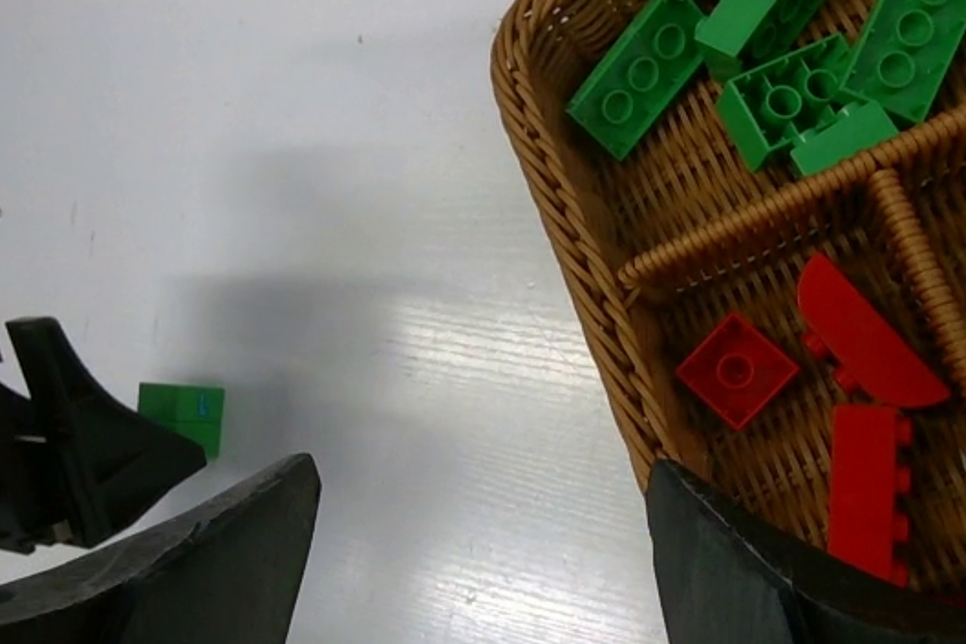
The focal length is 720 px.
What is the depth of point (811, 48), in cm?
26.1
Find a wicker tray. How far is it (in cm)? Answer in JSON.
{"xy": [948, 222], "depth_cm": 25.7}
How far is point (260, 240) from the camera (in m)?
0.399
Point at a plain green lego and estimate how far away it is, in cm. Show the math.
Position in the image: (926, 4)
Edge pixels: (874, 8), (957, 47)
Size in pixels = √((957 − 874)² + (47 − 8)²) = 92 px
True size ≈ 3.1 cm
Distance = focal length × true size / size in pixels = 720 × 3.1 / 92 = 24.3 cm
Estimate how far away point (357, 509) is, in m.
0.361
